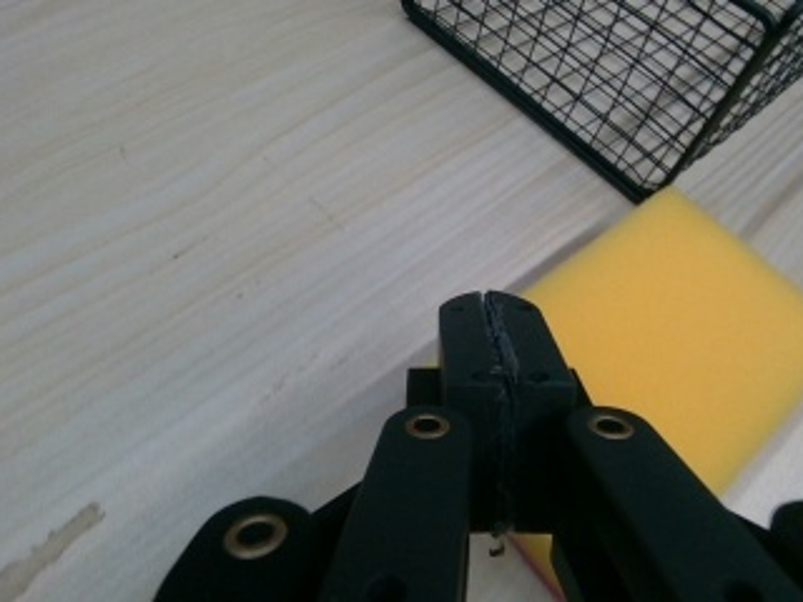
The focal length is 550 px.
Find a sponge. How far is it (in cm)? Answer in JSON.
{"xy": [696, 339], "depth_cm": 14.9}
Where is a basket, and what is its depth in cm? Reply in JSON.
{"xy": [603, 51], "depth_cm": 24.6}
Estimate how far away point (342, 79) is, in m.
0.23
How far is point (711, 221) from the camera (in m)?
0.17
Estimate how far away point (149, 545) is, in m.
0.14
